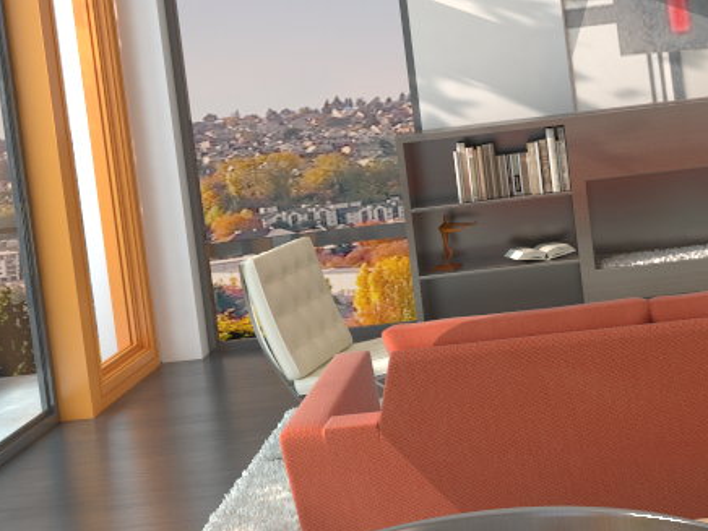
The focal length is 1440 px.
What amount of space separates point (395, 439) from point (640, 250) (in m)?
4.25

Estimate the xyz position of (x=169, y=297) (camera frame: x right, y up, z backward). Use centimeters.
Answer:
(-105, -18, -843)

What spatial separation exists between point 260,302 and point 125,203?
2741 mm

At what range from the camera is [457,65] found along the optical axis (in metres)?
8.17

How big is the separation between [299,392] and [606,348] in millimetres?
2428

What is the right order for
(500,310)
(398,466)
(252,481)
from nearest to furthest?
(398,466) → (252,481) → (500,310)

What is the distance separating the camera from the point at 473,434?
3.51m

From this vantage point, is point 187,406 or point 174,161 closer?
point 187,406

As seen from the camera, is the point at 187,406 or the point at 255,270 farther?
the point at 187,406

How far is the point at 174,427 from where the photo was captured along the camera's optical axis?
22.1ft

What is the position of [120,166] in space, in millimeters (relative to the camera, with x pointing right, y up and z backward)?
(-1303, 561, -8183)

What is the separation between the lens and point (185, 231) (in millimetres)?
8365

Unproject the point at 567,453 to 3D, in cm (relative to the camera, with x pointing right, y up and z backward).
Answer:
(52, -46, -351)

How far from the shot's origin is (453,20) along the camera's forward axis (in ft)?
26.7

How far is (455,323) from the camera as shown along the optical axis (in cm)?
354

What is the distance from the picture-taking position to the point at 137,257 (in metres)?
8.25

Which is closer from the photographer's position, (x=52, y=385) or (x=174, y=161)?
(x=52, y=385)

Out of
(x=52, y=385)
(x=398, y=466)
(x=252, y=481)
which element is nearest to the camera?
(x=398, y=466)

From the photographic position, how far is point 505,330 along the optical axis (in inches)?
138

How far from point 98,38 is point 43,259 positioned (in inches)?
61.5

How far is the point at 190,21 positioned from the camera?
841 cm

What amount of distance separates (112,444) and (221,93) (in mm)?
2599

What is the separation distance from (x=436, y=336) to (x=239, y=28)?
5157mm
